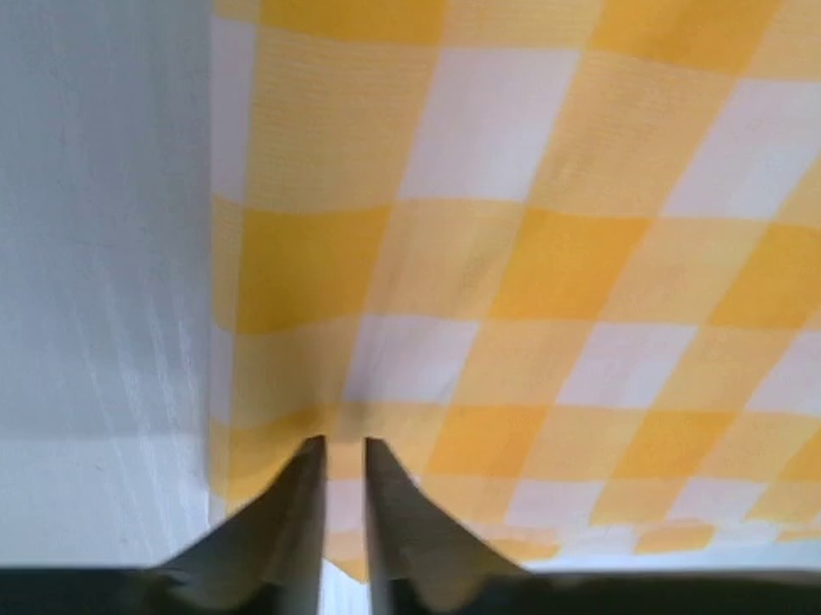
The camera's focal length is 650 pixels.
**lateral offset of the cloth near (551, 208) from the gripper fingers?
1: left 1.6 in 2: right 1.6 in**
2

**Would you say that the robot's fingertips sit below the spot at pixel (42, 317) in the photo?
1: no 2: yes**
2

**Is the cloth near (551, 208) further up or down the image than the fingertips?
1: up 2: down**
1

